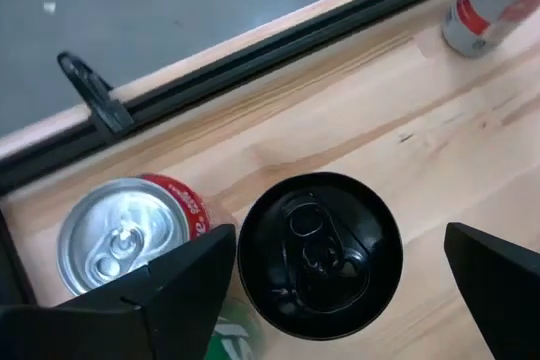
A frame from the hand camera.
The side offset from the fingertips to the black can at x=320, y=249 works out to 0.8cm to the left.
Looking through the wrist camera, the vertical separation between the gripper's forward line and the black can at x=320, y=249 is 0.7cm down.
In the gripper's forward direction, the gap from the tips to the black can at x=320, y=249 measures 0.6cm.
